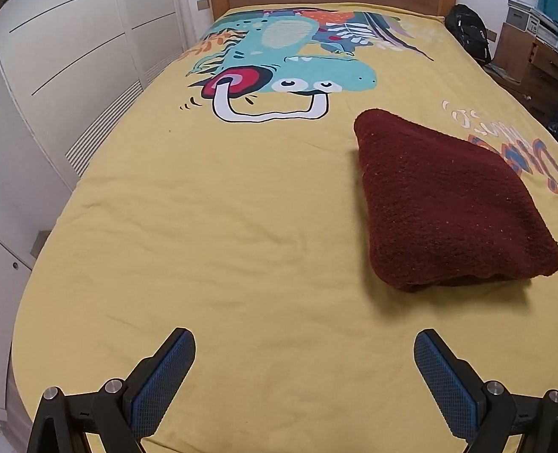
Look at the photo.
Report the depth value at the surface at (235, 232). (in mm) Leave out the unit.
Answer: 334
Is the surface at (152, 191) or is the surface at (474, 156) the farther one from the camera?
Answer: surface at (152, 191)
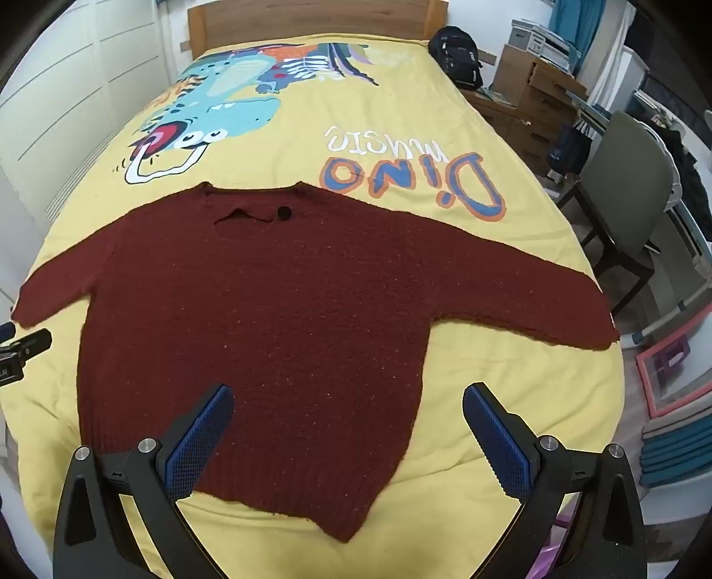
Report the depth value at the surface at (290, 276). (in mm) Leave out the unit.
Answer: 339
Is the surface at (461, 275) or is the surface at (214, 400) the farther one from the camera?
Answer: surface at (461, 275)
